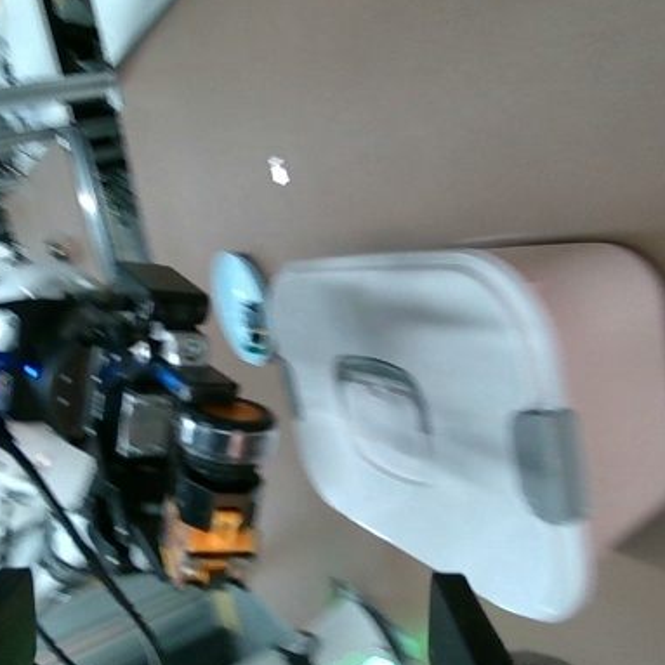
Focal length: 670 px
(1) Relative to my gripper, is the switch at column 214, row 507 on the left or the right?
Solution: left
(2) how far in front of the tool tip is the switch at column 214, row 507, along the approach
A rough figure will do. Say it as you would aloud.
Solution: one hundred twenty-two millimetres
